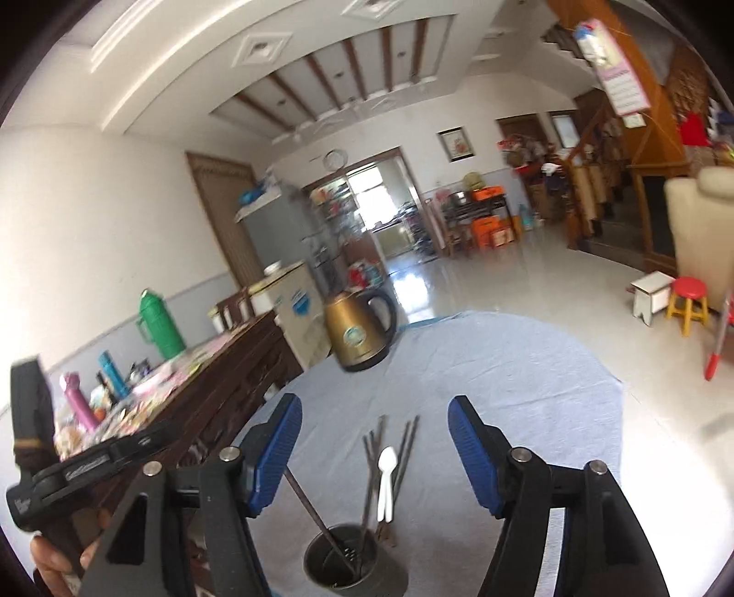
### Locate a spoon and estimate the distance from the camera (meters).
(386, 481), 0.4 m

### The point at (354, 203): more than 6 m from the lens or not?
no

